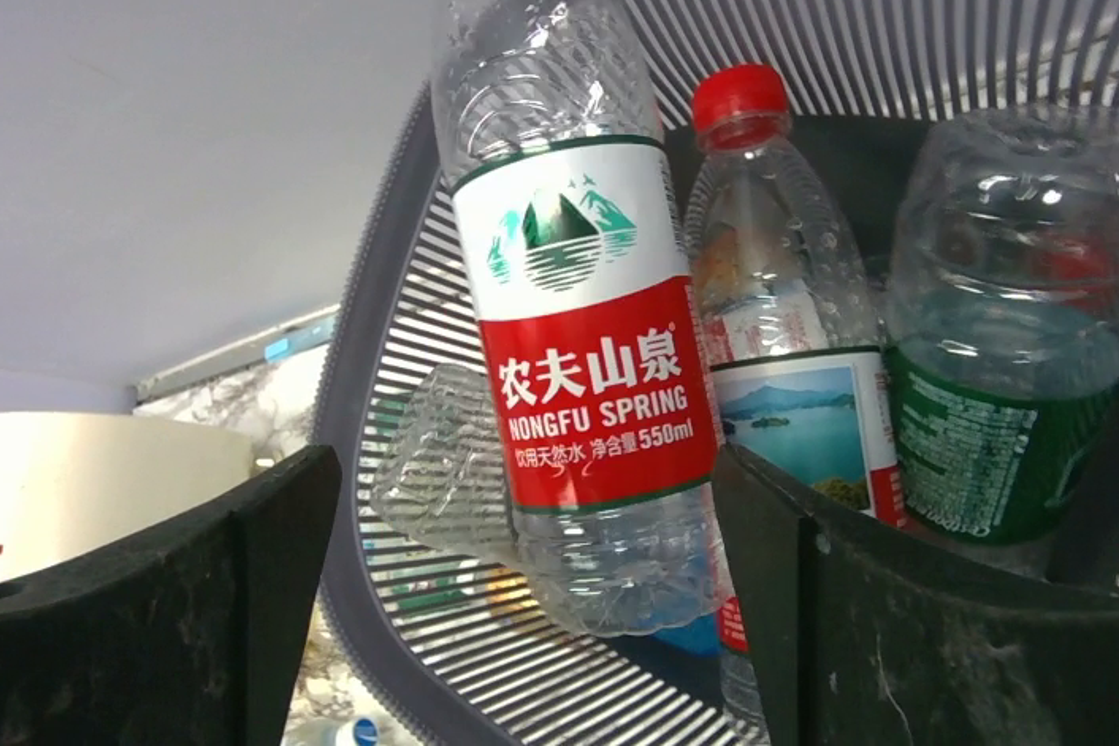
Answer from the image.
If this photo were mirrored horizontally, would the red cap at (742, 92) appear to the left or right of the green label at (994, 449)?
Right

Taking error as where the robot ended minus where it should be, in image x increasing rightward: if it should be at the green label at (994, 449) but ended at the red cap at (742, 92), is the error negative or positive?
Negative

